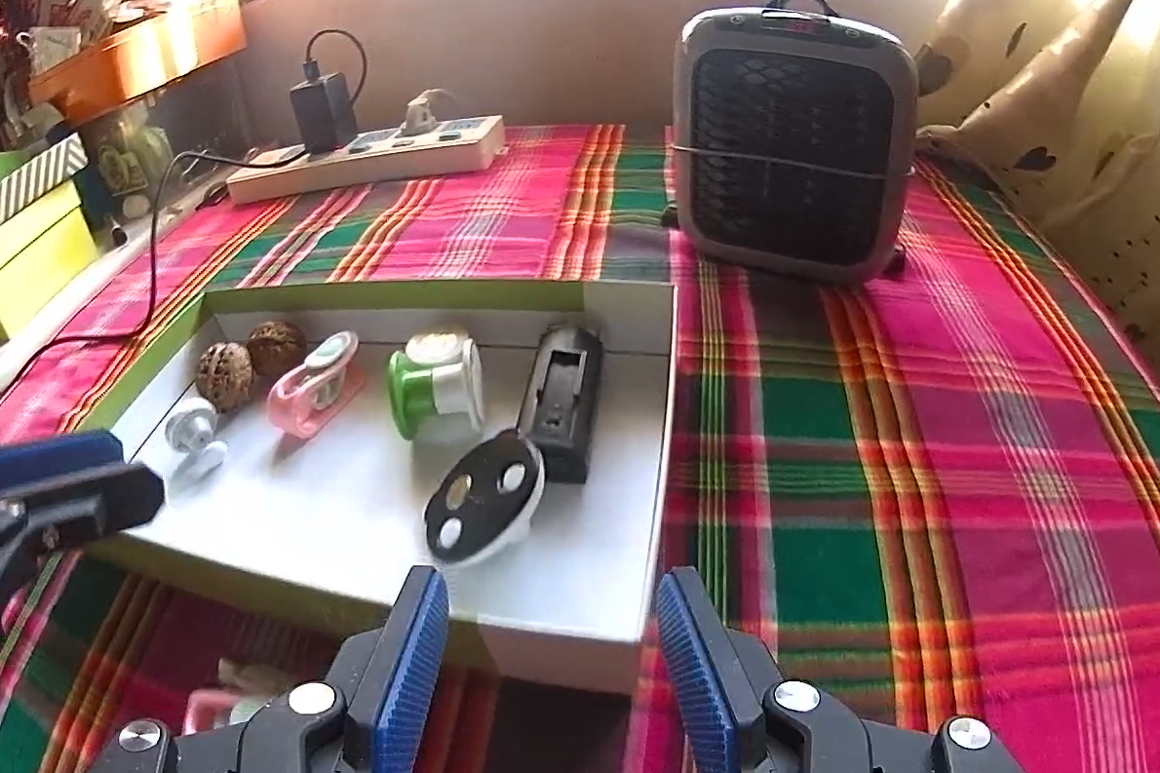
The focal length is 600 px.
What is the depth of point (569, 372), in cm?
21.3
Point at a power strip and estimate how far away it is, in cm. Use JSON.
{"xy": [367, 154], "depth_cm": 43.2}
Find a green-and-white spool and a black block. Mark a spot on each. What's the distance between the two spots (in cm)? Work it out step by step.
Green-and-white spool: at (436, 388), depth ≈ 20.8 cm
Black block: at (562, 403), depth ≈ 20.2 cm
Gap across the image ≈ 4.5 cm
Depth gap = 20.8 - 20.2 = 0.6 cm
Distance = sqrt(gap across the image^2 + depth gap^2) = sqrt(4.5^2 + 0.6^2) = 4.5 cm
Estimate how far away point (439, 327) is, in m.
0.244
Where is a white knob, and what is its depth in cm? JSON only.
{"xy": [194, 442], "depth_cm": 22.1}
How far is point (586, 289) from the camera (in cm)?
22.9
